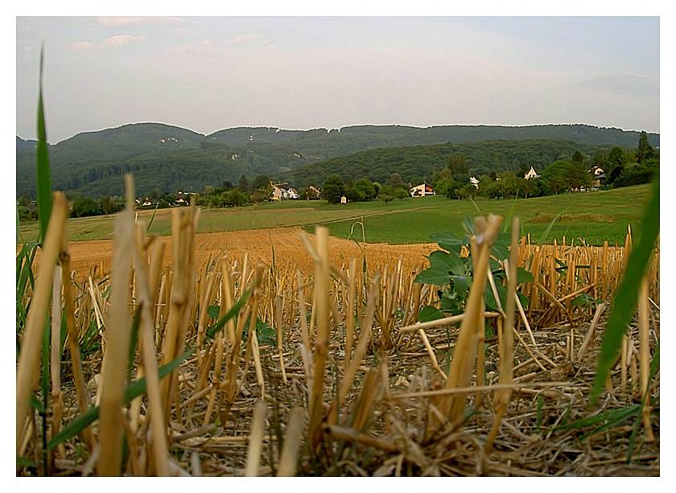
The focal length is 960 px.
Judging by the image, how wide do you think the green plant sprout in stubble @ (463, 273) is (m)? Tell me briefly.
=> About 0.18 meters.
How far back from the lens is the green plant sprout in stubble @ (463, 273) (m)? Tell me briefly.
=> Around 1.55 meters.
